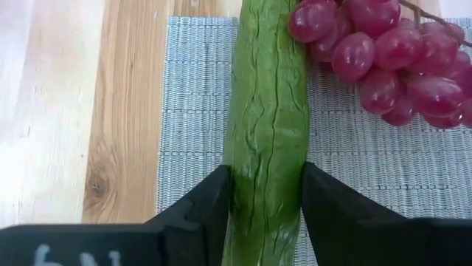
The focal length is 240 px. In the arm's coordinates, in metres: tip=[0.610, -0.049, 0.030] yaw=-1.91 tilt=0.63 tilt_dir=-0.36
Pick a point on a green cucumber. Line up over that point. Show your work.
Green cucumber: pixel (267, 111)
Spot straight below the gripper: (260, 174)
Error right in the picture: about 0.001 m
Error up in the picture: about 0.024 m
Picture right, in the arm's axes = (cos(yaw), sin(yaw)) = (cos(-1.91), sin(-1.91)) = (-0.333, -0.943)
Picture up, in the arm's axes = (-sin(yaw), cos(yaw)) = (0.943, -0.333)
Move = error right * picture right + error up * picture up = 0.001 * (-0.333, -0.943) + 0.024 * (0.943, -0.333) = (0.022, -0.009) m
Target = tip + move = (0.610, -0.049) + (0.022, -0.009) = (0.632, -0.058) m
Length of the move = sqrt(0.022^2 + (-0.009)^2) = 0.024 m
Already lined up (within 0.02 m)? 0.024 >= 0.02, so no
